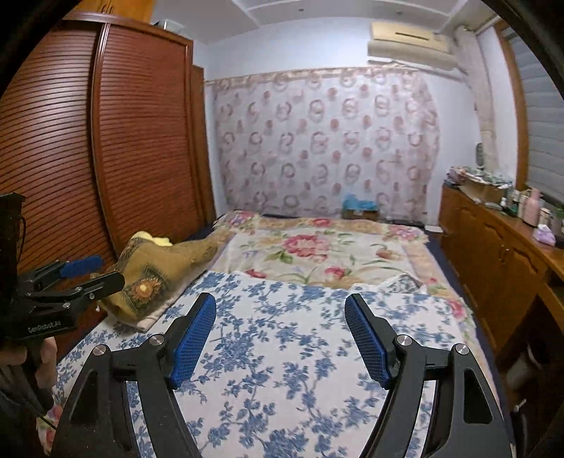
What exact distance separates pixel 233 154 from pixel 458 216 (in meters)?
2.186

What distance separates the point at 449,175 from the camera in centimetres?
150.7

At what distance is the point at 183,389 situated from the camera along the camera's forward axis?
23.4cm

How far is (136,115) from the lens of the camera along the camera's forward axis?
0.748 metres

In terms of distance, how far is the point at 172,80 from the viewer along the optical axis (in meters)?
0.894

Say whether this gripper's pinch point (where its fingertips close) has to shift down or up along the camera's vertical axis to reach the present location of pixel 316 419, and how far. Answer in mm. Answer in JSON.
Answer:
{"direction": "down", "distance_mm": 176}

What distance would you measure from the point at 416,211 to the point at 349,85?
4.302 ft

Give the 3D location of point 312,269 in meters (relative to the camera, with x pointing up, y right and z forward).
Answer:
(-0.123, 0.128, 0.942)

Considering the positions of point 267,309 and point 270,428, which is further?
point 267,309

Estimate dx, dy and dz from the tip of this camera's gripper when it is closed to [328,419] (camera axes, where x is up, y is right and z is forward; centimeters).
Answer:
(-17.6, 5.3, 6.6)

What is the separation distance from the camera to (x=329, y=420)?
0.632 feet

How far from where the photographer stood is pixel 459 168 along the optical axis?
4.365 feet

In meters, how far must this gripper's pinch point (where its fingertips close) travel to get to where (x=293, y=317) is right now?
0.256

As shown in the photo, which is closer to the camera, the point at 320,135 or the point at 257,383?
the point at 257,383

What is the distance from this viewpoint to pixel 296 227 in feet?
4.521

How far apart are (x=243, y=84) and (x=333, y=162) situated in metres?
1.201

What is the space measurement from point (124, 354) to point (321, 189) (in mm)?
2069

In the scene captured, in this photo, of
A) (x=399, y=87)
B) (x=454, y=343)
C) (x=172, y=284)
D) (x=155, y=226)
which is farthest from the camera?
(x=399, y=87)

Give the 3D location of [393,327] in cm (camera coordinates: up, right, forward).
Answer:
(-14.4, 18.5, 31.4)

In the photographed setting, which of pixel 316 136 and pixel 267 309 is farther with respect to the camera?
pixel 316 136

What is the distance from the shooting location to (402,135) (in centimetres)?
158.4

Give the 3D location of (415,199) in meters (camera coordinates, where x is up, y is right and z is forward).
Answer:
(0.391, 1.239, 1.763)

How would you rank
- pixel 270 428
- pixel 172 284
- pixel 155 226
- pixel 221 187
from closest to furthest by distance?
pixel 270 428 < pixel 172 284 < pixel 155 226 < pixel 221 187

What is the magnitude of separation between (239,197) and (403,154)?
5.572 feet

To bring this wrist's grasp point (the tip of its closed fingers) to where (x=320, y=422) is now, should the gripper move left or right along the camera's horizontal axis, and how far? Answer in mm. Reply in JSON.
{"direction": "right", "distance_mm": 45}

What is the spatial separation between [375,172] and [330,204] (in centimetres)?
53.1

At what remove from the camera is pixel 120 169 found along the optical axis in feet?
2.433
